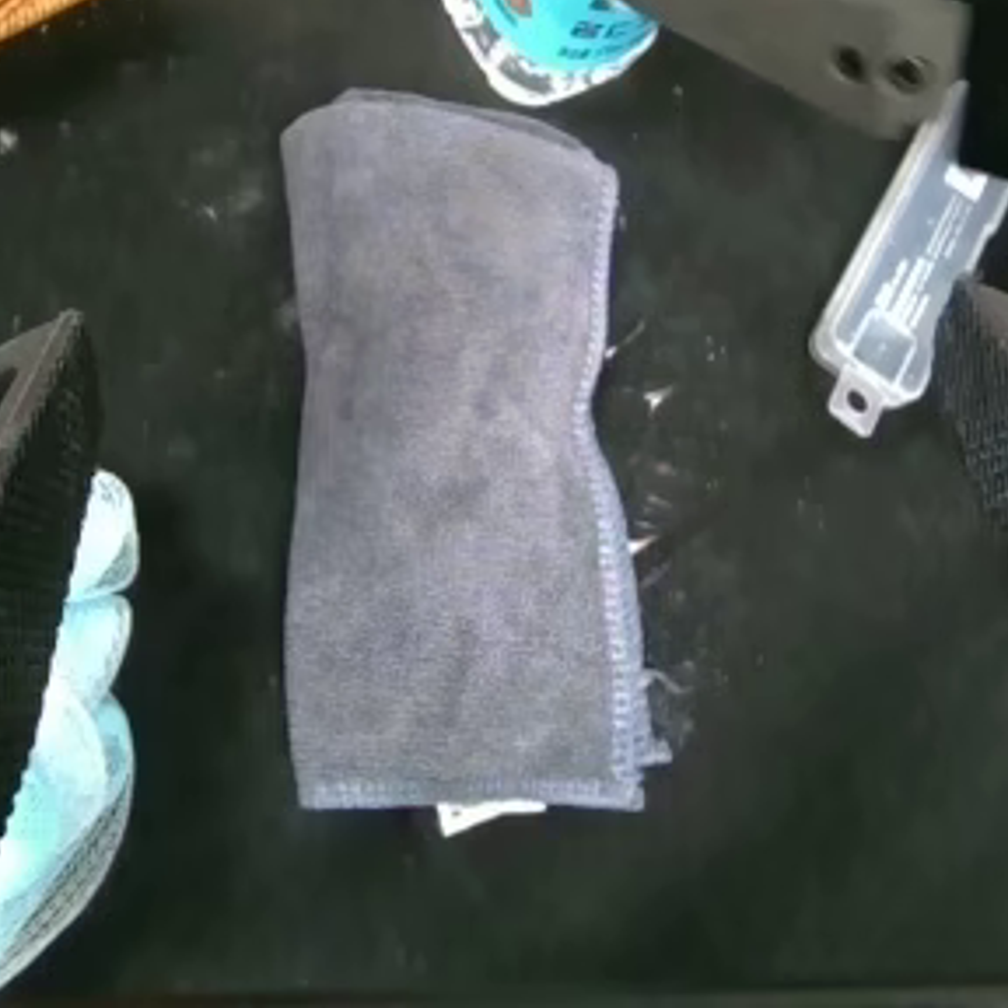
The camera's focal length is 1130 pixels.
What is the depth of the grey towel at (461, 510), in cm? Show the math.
True size ≈ 17.3 cm
Edge pixels: (431, 100), (483, 798)
Size in the image = √((483 - 431)² + (798 - 100)²) = 700 px
Depth = focal length · true size / size in the image = 1130 · 17.3 / 700 = 27.9 cm
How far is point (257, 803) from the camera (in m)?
0.26
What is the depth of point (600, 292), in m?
0.30
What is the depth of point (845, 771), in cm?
30.8
